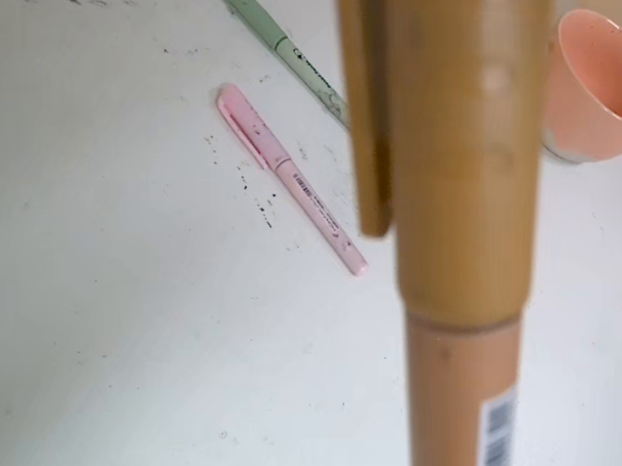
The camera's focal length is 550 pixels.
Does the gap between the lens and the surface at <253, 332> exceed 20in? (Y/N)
N.
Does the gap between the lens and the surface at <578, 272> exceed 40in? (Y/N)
N.
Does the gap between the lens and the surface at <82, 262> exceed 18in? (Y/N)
N.
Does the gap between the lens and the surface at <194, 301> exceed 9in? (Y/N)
Y.
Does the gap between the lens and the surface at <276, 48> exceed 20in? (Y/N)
N.
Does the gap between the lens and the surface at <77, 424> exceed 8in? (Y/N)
Y.
